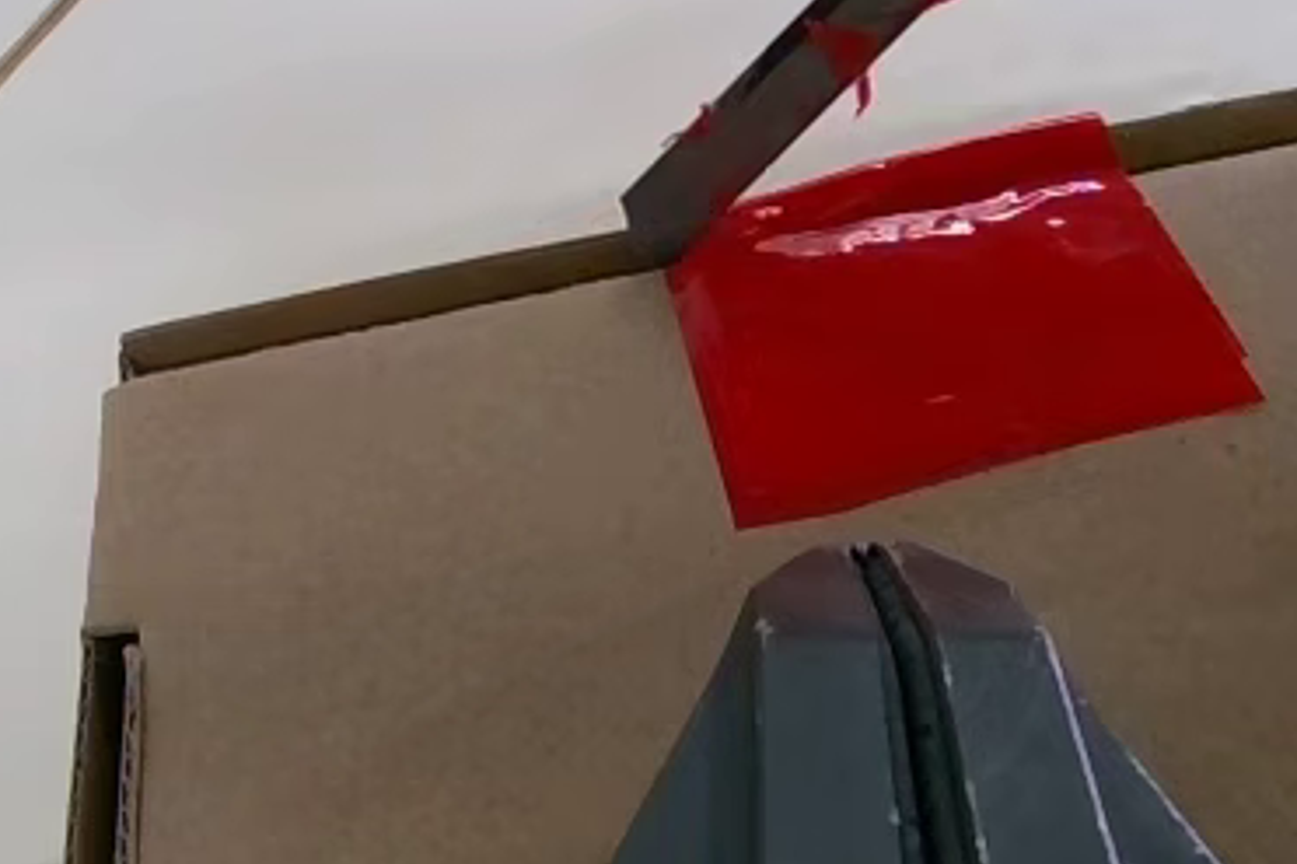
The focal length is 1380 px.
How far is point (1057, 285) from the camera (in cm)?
12.7
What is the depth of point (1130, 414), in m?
0.119
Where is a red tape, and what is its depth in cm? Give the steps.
Pixel: (910, 323)
Edge pixels: (698, 378), (1179, 254)
Size in the image = √((1179 - 698)² + (378 - 254)²) = 497 px
Real size ≈ 4.6 cm
Distance = focal length · real size / size in the image = 1380 · 4.6 / 497 = 12.8 cm
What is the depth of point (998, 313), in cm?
12.5
